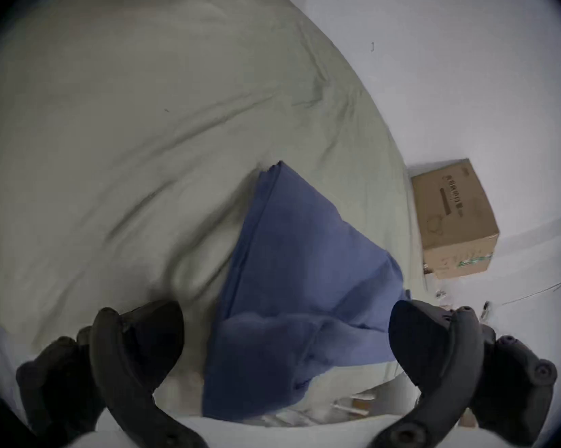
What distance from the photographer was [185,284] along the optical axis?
0.09 m

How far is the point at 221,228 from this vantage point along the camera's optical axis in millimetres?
116

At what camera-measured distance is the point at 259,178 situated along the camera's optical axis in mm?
145

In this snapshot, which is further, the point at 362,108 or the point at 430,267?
the point at 430,267

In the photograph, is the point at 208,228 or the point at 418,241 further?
the point at 418,241

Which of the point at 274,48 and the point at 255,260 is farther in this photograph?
the point at 274,48

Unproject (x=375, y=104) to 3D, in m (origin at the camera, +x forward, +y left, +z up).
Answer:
(0.850, -0.530, 0.666)

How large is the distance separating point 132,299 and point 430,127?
4.490 ft

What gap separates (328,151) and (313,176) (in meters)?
0.07

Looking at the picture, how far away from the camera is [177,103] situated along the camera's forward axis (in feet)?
0.35

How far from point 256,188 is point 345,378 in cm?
24.7

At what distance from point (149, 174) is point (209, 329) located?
0.306ft

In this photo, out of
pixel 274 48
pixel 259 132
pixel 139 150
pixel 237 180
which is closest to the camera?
pixel 139 150

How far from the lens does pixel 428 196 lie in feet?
3.28

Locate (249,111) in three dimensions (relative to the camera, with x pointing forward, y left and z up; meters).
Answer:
(0.153, 0.028, 0.101)

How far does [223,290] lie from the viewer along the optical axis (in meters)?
0.11

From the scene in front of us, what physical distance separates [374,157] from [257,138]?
394 mm

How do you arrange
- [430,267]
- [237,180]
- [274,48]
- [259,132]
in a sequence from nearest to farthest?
[237,180] < [259,132] < [274,48] < [430,267]

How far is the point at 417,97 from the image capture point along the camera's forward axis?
71.5 centimetres

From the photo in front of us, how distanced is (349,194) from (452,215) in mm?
1052

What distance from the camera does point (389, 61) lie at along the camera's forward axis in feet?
2.04

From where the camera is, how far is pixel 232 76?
0.15 m

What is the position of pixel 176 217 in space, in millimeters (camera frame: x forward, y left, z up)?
(98, 57, 3)
